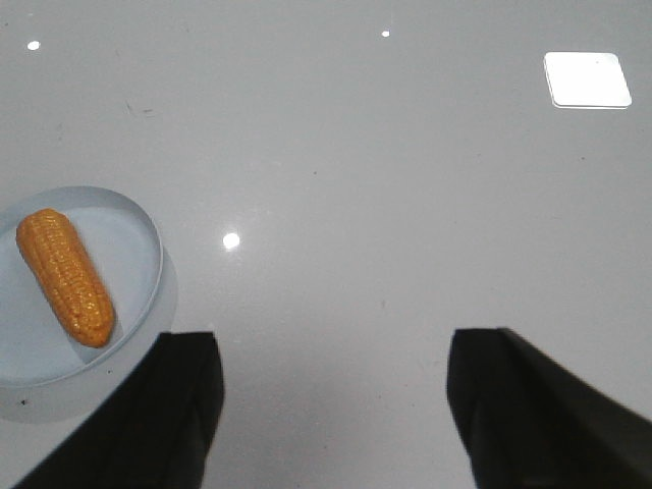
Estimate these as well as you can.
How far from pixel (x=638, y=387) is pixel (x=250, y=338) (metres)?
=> about 0.30 metres
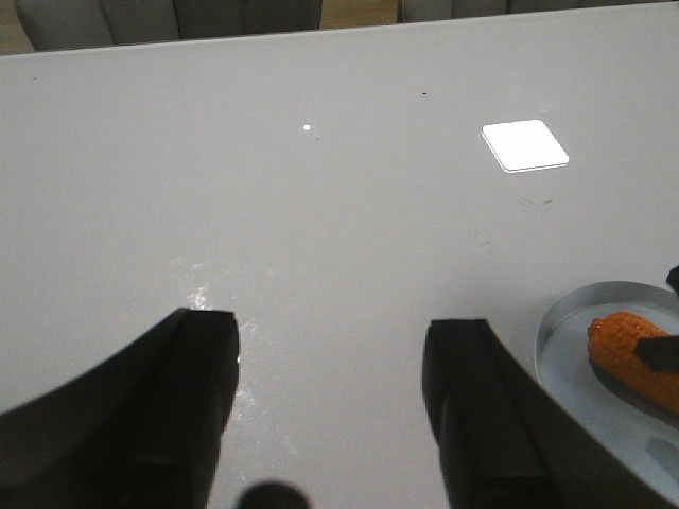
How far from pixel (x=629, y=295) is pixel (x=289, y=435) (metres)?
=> about 0.31 metres
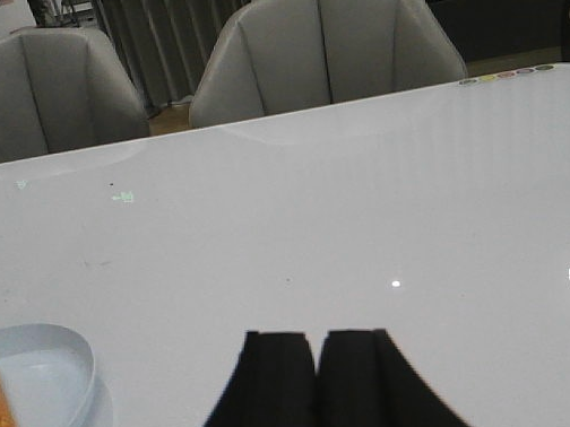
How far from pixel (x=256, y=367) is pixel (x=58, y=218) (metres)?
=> about 0.63 metres
